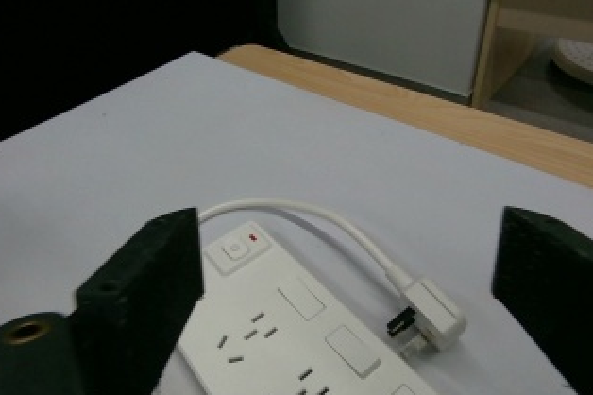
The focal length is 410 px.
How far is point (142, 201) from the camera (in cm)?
35.4
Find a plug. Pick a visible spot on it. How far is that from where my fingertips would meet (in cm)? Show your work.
Where the fingertips would meet: at (345, 227), depth ~ 11.2 cm
Plug: at (431, 312), depth ~ 21.7 cm
Forward = object depth - fingertip depth = 21.7 - 11.2 = 10.5 cm
Right of the fingertips ~ 5.4 cm
Down from the fingertips ~ 5.1 cm
Total distance = sqrt(forward**2 + right**2 + down**2) = sqrt(10.5**2 + 5.4**2 + 5.1**2) = 12.9 cm
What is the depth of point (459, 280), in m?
0.27
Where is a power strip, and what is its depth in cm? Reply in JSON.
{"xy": [295, 369], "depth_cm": 20.9}
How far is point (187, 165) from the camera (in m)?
0.39
